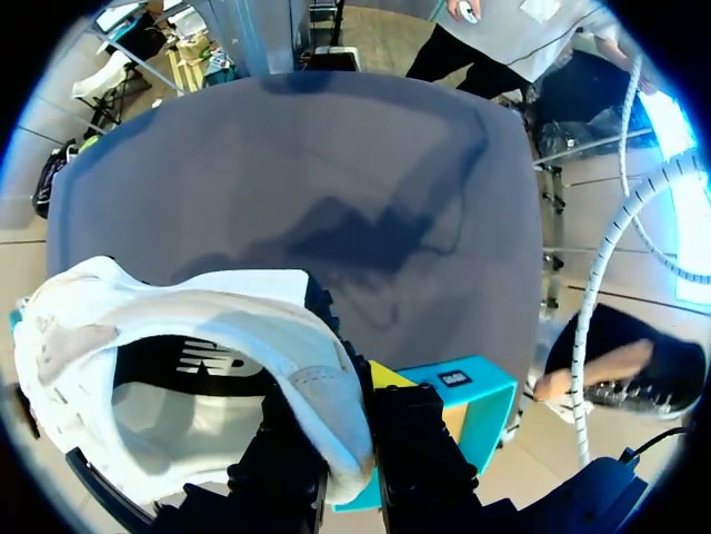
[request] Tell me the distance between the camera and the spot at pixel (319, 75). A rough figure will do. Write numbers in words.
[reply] three hundred sixty-nine millimetres
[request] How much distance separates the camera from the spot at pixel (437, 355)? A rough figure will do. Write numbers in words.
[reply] four hundred forty-eight millimetres
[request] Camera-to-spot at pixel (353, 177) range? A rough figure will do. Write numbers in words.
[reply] three hundred ninety-nine millimetres
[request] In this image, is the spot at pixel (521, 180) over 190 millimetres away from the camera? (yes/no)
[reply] yes
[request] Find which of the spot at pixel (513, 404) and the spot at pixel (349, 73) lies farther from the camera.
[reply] the spot at pixel (513, 404)
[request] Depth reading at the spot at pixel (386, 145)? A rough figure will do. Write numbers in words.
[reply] four hundred two millimetres
